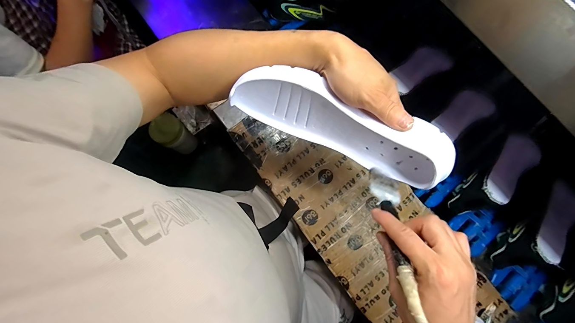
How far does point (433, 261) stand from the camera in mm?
237

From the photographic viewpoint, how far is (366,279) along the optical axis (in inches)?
20.83

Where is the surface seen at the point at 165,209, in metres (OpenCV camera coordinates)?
(-0.098, 0.039, 0.208)

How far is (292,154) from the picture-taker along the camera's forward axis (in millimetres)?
571

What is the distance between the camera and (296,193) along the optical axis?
0.555 metres

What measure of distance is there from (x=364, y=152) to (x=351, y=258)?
0.280 meters

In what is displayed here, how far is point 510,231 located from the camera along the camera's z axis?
0.553 meters

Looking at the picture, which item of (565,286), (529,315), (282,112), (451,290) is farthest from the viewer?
(529,315)

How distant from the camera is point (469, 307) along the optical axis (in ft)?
0.778

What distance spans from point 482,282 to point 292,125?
0.533m

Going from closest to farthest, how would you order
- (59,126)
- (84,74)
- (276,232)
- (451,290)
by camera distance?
(59,126), (451,290), (84,74), (276,232)

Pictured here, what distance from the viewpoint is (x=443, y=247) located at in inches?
9.75

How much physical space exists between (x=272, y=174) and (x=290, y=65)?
298mm

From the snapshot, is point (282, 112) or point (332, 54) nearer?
point (332, 54)

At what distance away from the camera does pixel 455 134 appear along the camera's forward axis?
0.532 metres

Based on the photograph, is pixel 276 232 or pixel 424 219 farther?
pixel 276 232

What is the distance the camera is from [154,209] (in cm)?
19.8

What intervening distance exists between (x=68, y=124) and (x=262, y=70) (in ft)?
0.623

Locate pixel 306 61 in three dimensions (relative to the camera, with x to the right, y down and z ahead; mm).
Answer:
(22, -113, 292)

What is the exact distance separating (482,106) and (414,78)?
0.175m

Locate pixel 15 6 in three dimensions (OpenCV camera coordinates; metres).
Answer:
(-0.519, -0.295, 0.491)

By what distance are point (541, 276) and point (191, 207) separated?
746 millimetres

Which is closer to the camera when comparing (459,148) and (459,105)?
(459,105)
